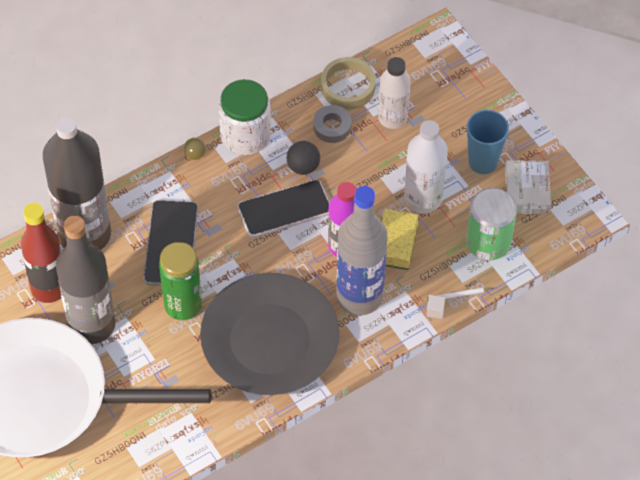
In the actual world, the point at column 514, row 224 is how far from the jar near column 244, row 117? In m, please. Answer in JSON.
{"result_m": 0.47}

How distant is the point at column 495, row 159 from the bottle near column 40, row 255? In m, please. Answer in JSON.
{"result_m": 0.77}

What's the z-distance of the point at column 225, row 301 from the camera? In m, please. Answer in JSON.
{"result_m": 3.31}

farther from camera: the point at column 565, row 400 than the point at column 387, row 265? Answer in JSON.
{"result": true}

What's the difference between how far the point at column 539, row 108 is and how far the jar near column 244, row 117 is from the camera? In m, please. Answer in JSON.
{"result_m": 1.05}

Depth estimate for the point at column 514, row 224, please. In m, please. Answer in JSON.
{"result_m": 3.33}

